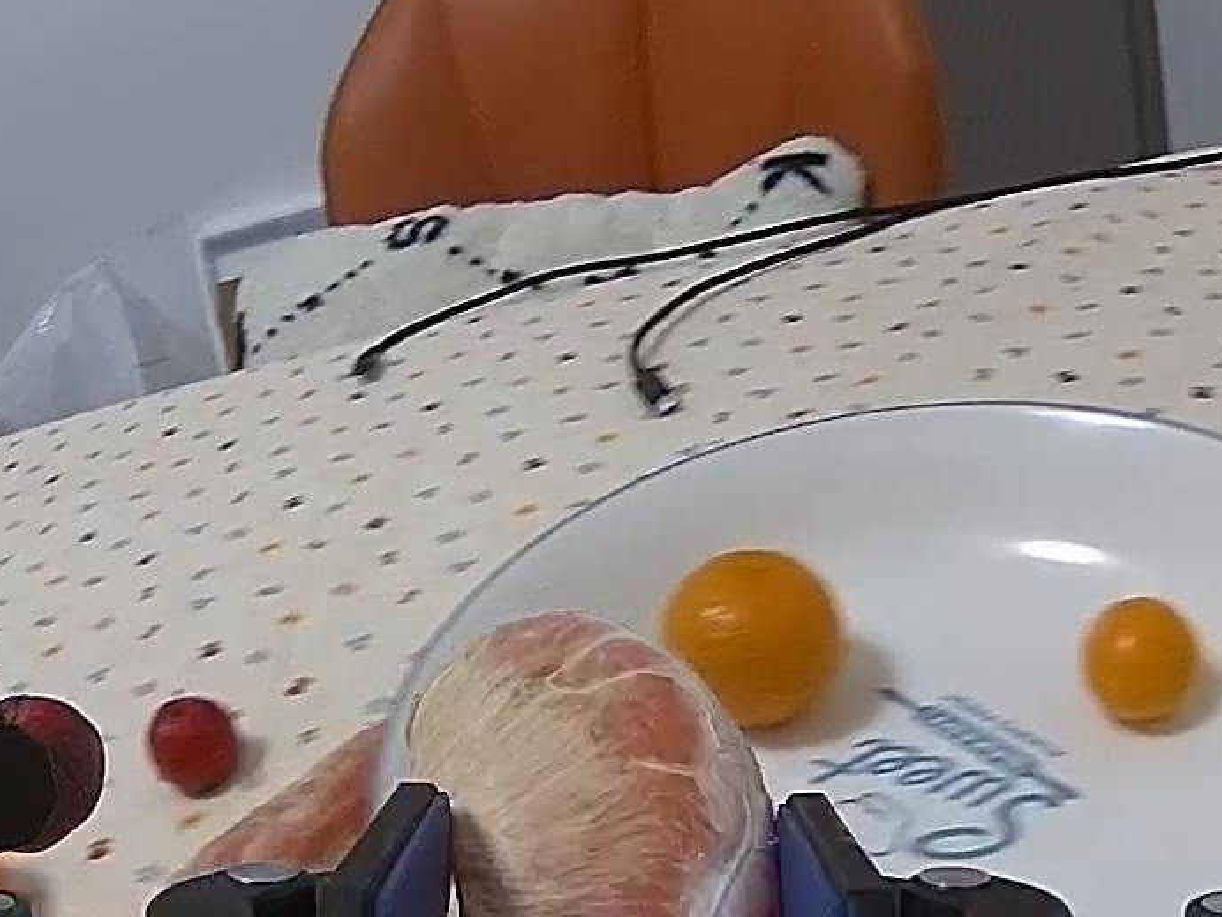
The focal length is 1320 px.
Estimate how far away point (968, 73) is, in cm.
172.9
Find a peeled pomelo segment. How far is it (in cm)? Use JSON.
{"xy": [615, 877], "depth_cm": 12.5}
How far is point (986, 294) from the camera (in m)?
0.469
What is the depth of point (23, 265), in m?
1.807
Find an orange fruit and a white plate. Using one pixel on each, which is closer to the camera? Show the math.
Orange fruit: pixel (753, 621), depth: about 27.5 cm
White plate: pixel (968, 534), depth: about 31.4 cm
Comparison: 27.5 < 31.4
Answer: orange fruit
